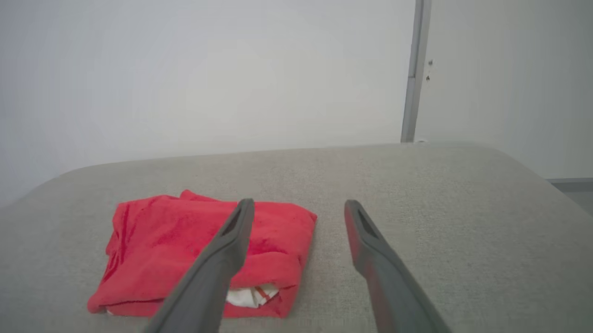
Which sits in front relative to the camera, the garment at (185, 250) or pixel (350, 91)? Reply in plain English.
The garment at (185, 250), it seems.
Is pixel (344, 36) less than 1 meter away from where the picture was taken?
Yes
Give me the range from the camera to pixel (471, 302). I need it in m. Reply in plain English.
0.181 meters.
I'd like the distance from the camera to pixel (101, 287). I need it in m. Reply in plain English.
Its depth is about 0.215 meters.
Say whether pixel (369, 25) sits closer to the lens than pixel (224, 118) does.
Yes
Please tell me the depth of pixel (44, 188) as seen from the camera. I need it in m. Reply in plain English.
I'd say 0.490 meters.
